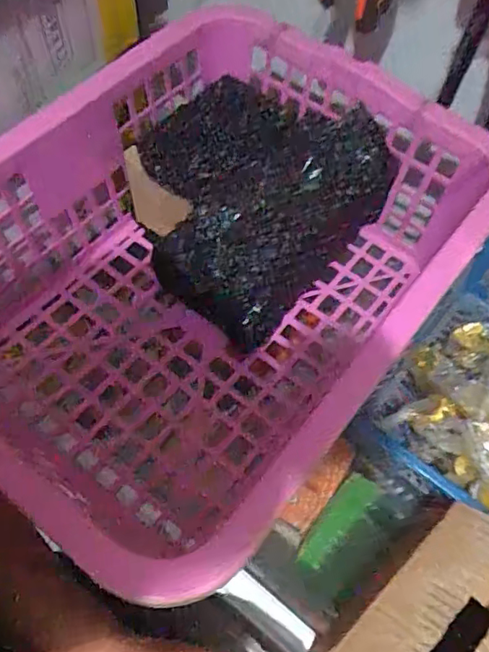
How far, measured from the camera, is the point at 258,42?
494mm

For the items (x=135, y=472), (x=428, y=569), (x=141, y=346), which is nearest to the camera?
(x=428, y=569)

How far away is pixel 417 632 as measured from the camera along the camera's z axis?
290 millimetres

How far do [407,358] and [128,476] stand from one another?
0.243 metres

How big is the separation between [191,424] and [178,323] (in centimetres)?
9.3

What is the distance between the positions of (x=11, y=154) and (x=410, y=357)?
13.41 inches

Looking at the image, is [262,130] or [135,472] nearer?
[135,472]

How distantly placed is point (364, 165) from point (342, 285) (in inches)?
4.22

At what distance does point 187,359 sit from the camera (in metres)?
0.477

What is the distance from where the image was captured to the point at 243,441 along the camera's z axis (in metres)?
0.439

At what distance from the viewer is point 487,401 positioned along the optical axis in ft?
1.343

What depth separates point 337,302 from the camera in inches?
19.92

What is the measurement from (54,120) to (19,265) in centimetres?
11.9

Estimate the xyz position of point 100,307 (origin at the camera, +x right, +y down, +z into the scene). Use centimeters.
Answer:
(-13.0, -1.6, 50.0)

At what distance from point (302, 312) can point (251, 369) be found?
0.239 feet

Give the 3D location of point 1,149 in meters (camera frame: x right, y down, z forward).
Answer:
(-0.176, -0.127, 0.408)

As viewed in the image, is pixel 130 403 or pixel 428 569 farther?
pixel 130 403

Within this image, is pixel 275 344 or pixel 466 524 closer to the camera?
pixel 466 524

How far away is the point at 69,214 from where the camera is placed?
19.30 inches

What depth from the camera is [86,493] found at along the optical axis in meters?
0.422

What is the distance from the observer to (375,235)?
550 mm

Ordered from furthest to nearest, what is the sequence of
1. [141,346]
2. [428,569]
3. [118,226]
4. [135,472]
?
[118,226] → [141,346] → [135,472] → [428,569]

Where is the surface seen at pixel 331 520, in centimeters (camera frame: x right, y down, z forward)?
(9.3, 20.6, 57.0)
